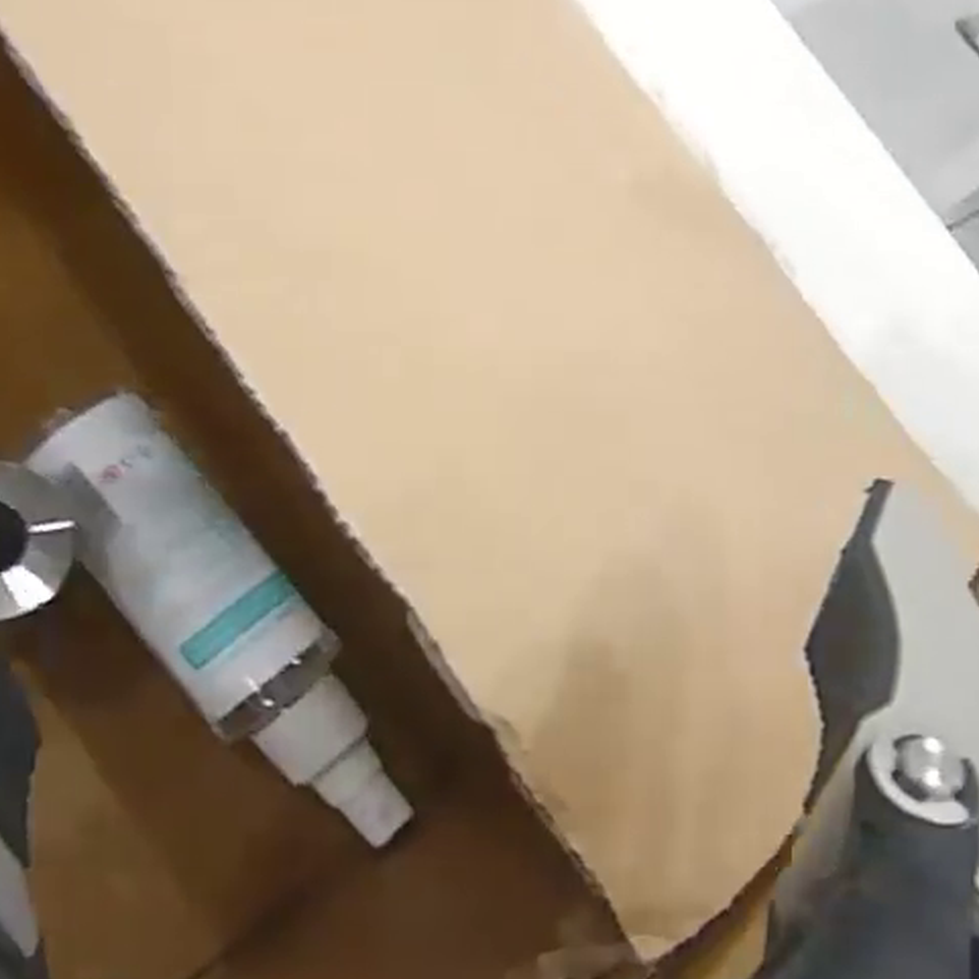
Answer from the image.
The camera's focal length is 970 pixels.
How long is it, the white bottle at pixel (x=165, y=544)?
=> 14.1 centimetres
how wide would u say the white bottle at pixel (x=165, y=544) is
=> 3.7 centimetres
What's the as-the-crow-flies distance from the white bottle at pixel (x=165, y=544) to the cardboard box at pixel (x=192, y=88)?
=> 12.6 centimetres
